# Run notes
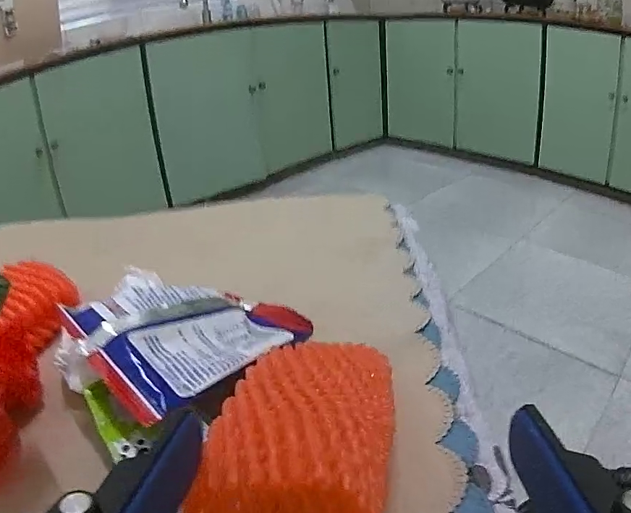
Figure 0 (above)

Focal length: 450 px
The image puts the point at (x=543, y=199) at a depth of 1.71 meters.
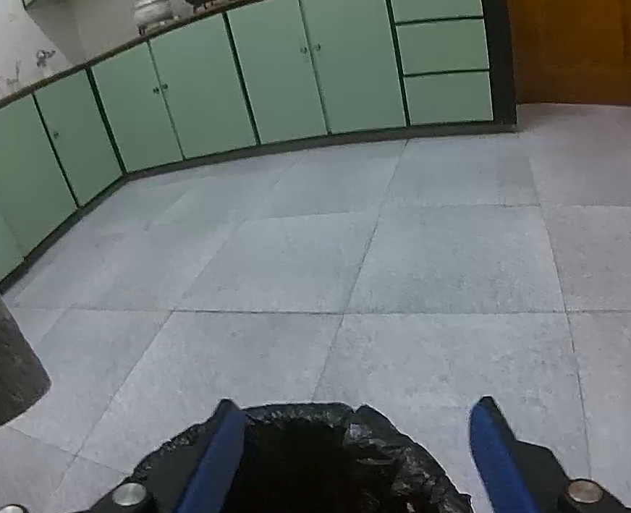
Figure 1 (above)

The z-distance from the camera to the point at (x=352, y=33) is 1.73 meters.
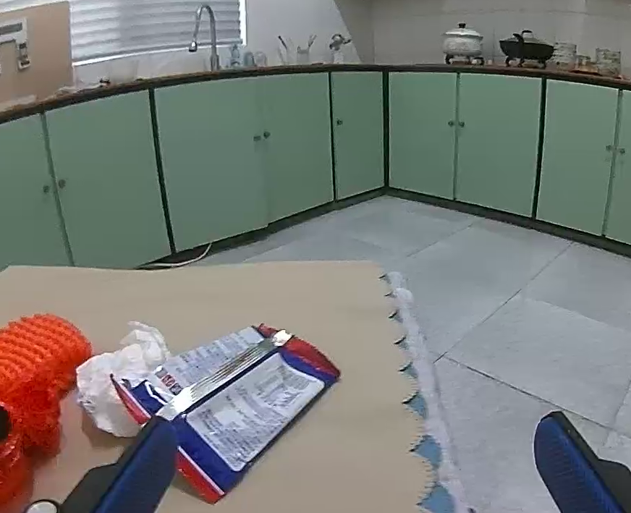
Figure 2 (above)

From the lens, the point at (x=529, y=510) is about 0.66 meters away.
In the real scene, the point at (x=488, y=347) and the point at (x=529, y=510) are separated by 0.56 meters, point to point.
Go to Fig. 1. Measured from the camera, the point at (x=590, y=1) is 1.73 meters away.
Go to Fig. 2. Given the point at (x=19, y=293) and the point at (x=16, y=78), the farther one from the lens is the point at (x=16, y=78).
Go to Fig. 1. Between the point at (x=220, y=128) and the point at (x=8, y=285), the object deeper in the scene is the point at (x=220, y=128).
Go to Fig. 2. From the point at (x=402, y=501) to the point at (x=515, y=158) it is 2.09 meters.
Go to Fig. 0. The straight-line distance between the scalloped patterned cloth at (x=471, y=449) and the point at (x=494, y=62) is 2.14 meters.
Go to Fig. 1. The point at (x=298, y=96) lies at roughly 1.96 meters from the camera.
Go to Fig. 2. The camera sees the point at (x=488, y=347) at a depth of 1.16 meters.
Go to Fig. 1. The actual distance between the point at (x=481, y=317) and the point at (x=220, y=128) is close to 1.71 meters.
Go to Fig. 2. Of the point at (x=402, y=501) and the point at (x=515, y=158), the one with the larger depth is the point at (x=515, y=158).
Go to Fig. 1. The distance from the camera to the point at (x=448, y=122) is 1.82 meters.
